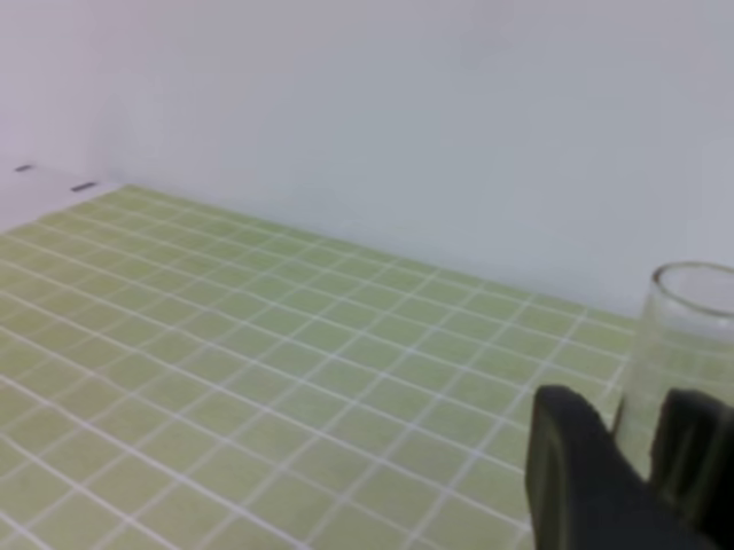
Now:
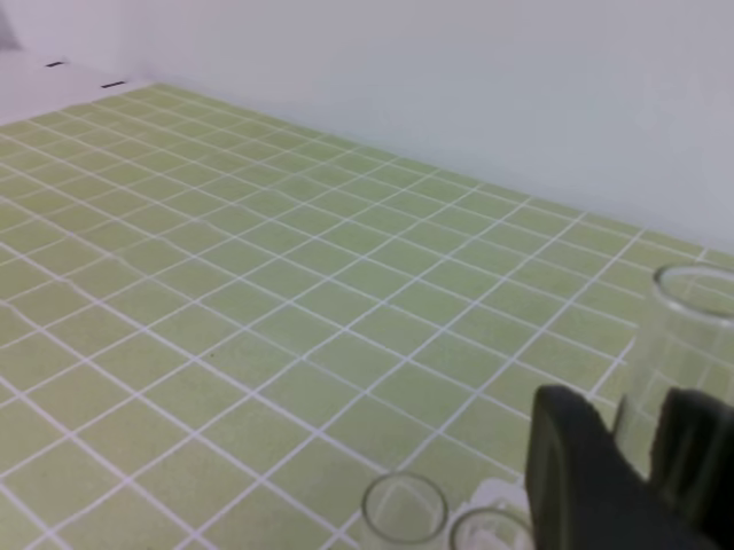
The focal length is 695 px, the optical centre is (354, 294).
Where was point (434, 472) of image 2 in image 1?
out of view
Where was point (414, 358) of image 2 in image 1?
[385, 458]
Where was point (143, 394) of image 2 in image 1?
[135, 519]
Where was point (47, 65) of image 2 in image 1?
[16, 170]
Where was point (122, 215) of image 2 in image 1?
[101, 330]
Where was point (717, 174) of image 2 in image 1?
[648, 257]
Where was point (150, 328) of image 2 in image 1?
[137, 448]
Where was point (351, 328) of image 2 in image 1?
[325, 431]
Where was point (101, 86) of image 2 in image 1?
[71, 189]
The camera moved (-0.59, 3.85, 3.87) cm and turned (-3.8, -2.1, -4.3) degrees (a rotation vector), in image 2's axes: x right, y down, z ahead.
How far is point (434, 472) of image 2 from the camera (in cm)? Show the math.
In image 1: out of view, so can't triangulate
Estimated depth: about 32.9 cm
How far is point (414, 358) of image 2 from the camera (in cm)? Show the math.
In image 1: (385, 458)
Lens distortion: small
Without the rotation = (385, 458) rotated by (3.8, 2.1, 4.3) degrees = (399, 413)
Parallax in y = 413 - 358 = 55 px
Pixels from centre = 413 - 294 = 119 px
Depth = (focal length * move down - pixels from centre * move ahead) / parallax = (695 * 3.85 - 119 * 3.87) / 55 = (2675.75 - 460.53) / 55 = 2215.22 / 55 = 40.3 cm
